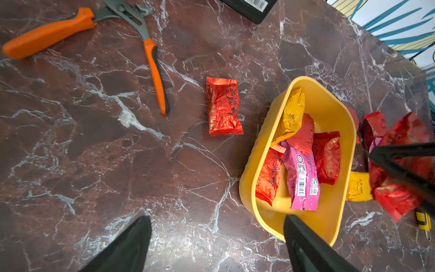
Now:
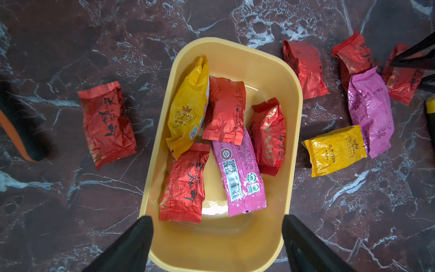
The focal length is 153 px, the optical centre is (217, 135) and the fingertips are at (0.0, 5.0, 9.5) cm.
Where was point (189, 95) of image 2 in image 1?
[295, 108]
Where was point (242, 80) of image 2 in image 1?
[308, 113]
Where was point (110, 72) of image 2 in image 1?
[225, 72]
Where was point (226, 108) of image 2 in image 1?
[304, 127]
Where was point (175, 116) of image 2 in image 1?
[288, 118]
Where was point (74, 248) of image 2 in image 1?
[164, 196]
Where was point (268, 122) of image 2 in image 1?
[330, 147]
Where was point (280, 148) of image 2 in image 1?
[337, 167]
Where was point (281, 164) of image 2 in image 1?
[336, 178]
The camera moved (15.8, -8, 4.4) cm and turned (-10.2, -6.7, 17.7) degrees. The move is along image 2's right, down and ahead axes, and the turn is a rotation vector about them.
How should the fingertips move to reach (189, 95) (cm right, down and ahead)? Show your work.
In image 1: (295, 108)
Lens distortion: small
With the camera's turn undone = (295, 108) rotated by (10.2, 6.7, -17.7) degrees = (307, 47)
Shift in x = 307 − 189 = 118 px
Pixels from centre = 307 − 217 = 90 px
Depth = (focal length × move right − pixels from centre × move ahead) / shift = (153 × 15.8 − 90 × 4.4) / 118 = (2417.4 − 396) / 118 = 2021.4 / 118 = 17.1 cm
Right of the camera ≈ -3.1 cm
Down from the camera ≈ -4.2 cm
From the fingertips = (right, down, depth) − fingertips = (-3.1, -4.2, 17.1) − (0.0, 5.0, 9.5) = (-3.1, -9.2, 7.6) cm
Between the fingers? no
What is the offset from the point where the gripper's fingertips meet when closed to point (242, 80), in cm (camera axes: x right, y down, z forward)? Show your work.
In image 1: (308, 113)
Lens distortion: small
With the camera's turn undone = (308, 113) rotated by (10.2, 6.7, -17.7) degrees = (323, 47)
Shift in x = 323 − 242 = 81 px
Pixels from centre = 323 − 217 = 106 px
Depth = (focal length × move right − pixels from centre × move ahead) / shift = (153 × 15.8 − 106 × 4.4) / 81 = (2417.4 − 466.4) / 81 = 1951 / 81 = 24.1 cm
Right of the camera ≈ 4.0 cm
Down from the camera ≈ -8.1 cm
From the fingertips = (right, down, depth) − fingertips = (4.0, -8.1, 24.1) − (0.0, 5.0, 9.5) = (4.0, -13.1, 14.6) cm
Between the fingers? no
